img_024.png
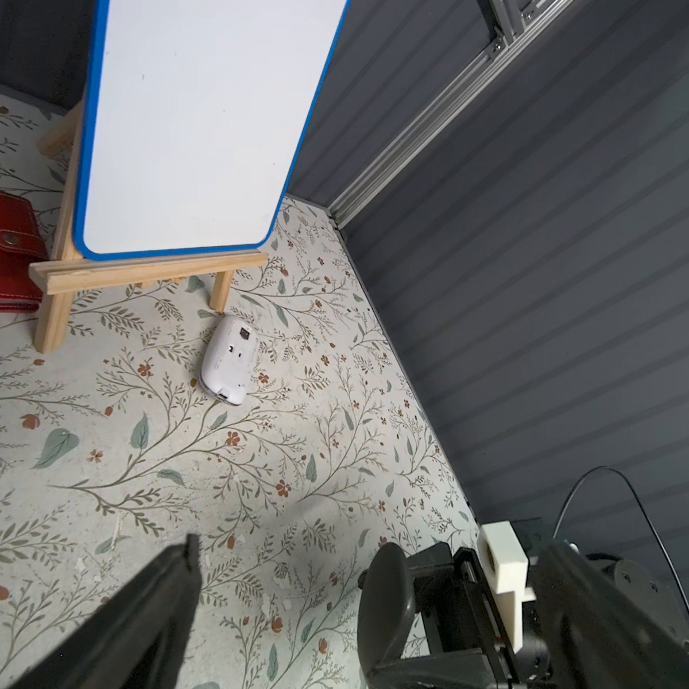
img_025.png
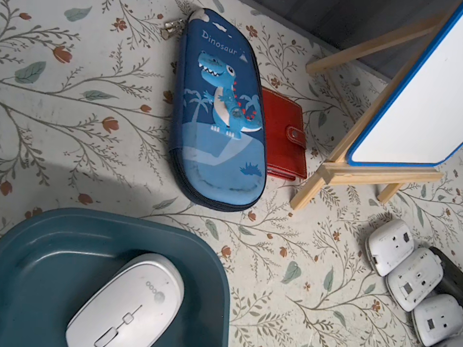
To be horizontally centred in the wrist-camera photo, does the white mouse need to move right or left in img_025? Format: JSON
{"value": "right"}
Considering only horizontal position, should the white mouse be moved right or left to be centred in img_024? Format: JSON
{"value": "right"}
